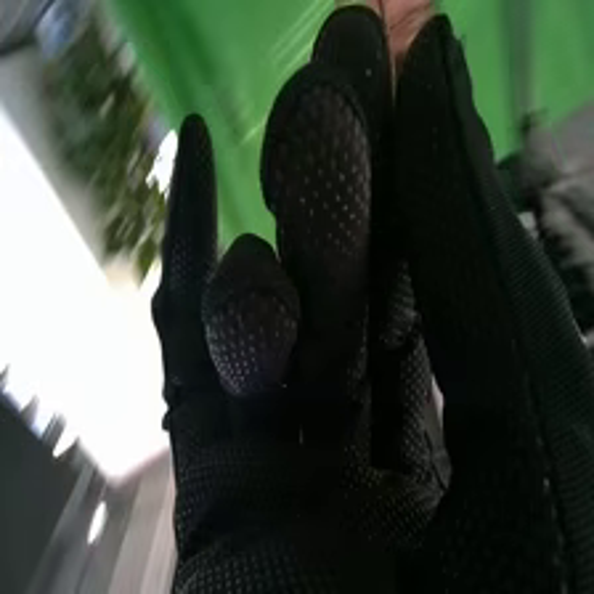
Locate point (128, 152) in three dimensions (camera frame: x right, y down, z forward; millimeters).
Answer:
(-1267, -594, 2202)

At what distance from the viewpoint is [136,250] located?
2377 millimetres

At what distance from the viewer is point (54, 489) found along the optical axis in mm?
621

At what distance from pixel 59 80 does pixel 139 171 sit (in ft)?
1.808

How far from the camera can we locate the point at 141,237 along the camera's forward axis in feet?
7.814

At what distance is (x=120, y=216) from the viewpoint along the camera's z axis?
2.242m

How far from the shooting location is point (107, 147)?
210.0 cm

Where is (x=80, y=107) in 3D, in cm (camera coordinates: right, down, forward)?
(-144.1, -69.5, 195.3)

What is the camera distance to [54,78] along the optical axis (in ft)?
5.998

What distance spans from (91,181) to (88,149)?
12.2 cm

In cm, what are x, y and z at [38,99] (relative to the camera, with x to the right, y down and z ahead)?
(-157.3, -66.3, 178.8)

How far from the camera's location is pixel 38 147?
1.823m

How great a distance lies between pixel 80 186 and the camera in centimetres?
202.9

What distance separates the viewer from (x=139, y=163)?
7.450 feet
